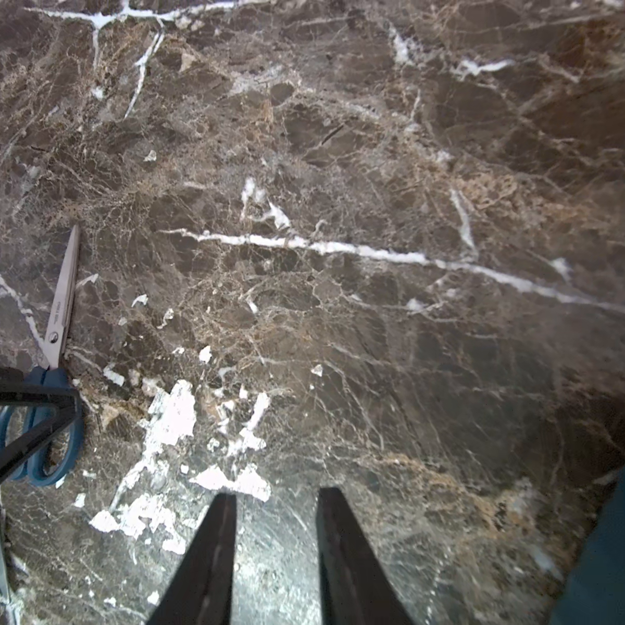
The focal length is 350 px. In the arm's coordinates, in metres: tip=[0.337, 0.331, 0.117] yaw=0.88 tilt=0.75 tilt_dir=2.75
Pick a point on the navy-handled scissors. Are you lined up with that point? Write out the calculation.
Navy-handled scissors: pixel (56, 344)
Going straight down, the gripper lands at: (330, 462)
Error right in the picture ≈ -0.193 m
Error up in the picture ≈ 0.067 m
Picture right, in the arm's axes = (cos(yaw), sin(yaw)) = (cos(0.88), sin(0.88)) = (0.637, 0.771)
Picture up, in the arm's axes = (-sin(yaw), cos(yaw)) = (-0.771, 0.637)
Move = error right × picture right + error up × picture up = -0.193 × (0.637, 0.771) + 0.067 × (-0.771, 0.637) = (-0.175, -0.106) m
Goal = tip + move = (0.337, 0.331) + (-0.175, -0.106) = (0.162, 0.225) m
Distance to move = √((-0.175)² + (-0.106)²) = 0.205 m
Lined up (within 0.02 m)? 0.205 ≥ 0.02, so no
